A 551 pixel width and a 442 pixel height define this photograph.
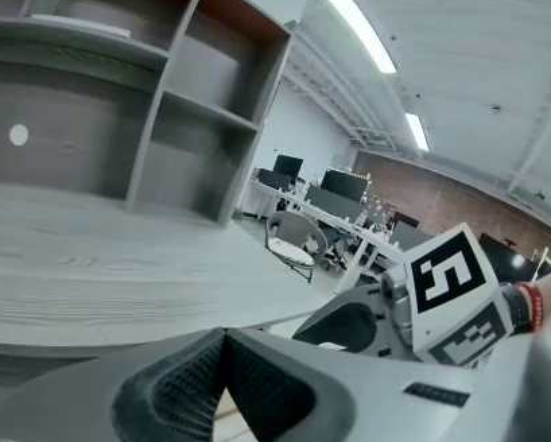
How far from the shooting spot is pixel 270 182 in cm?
341.7

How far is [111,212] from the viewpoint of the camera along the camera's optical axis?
32.1 cm

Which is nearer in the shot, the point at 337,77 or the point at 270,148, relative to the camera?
the point at 337,77

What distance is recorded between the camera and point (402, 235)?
195.3 cm

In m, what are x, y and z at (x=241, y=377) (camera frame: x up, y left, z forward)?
(-0.076, 0.012, 0.082)

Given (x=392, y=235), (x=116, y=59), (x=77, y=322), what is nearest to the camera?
(x=77, y=322)

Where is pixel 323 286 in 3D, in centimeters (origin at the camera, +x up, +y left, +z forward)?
(-76.2, -59.1, 239.3)

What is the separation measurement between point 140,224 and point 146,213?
0.233 ft

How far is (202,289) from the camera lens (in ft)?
0.804

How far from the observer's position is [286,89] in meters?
3.514

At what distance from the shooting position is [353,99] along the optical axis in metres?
3.314

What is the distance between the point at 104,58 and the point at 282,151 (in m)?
3.870

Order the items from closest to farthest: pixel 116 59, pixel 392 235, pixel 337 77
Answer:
pixel 116 59 → pixel 392 235 → pixel 337 77

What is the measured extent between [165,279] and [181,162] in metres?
0.381

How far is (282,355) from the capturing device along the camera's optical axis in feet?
0.252

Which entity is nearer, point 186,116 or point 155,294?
point 155,294

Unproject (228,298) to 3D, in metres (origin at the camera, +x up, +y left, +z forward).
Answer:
(-0.104, 0.059, 0.253)

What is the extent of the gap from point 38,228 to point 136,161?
221 mm

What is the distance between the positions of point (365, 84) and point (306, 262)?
3008 millimetres

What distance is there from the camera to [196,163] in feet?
1.735

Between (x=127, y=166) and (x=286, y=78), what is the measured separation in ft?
12.491

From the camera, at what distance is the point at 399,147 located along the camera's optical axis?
14.862ft

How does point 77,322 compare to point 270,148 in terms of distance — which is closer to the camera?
point 77,322
